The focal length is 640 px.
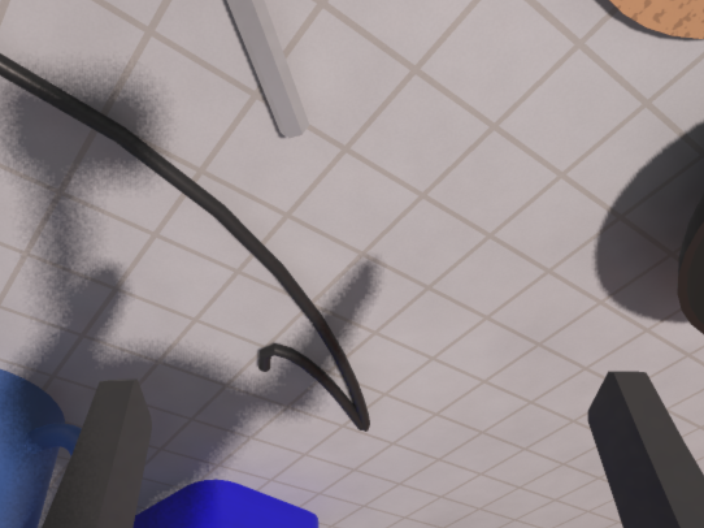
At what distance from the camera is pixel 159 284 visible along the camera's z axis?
0.808ft

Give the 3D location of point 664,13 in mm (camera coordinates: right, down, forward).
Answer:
(87, -70, 180)

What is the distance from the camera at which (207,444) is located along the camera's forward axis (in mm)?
332

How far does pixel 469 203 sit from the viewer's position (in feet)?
0.751

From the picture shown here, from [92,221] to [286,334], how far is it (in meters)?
0.093

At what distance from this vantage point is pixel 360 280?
25.3 cm

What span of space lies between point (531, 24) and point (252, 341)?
16.6 centimetres

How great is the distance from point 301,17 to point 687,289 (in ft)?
0.515

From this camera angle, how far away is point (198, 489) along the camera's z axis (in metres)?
0.357

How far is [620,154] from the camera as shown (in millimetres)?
218

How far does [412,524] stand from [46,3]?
14.60 inches

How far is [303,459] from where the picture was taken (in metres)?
0.351

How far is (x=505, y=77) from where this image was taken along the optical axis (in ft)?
0.638

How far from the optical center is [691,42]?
19.1cm

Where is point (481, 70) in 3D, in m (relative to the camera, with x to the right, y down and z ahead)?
(0.039, -0.058, 0.192)

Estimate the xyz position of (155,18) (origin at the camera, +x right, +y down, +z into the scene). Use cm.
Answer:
(-5.4, -6.7, 17.4)

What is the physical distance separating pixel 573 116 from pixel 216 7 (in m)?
0.115

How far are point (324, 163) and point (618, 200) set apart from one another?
10.9cm
